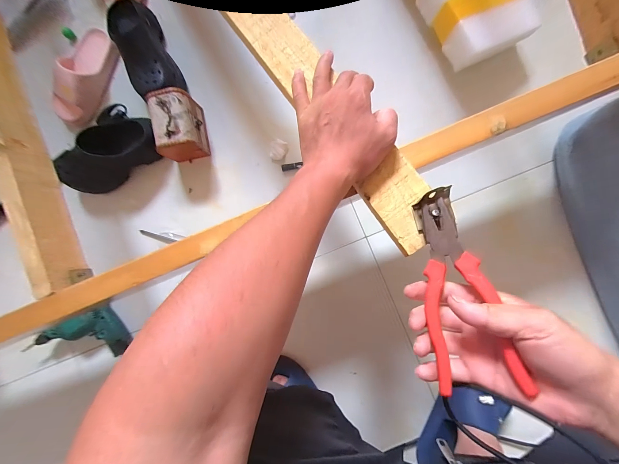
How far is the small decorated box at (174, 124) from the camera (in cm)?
60.0
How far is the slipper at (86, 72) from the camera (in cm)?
61.5
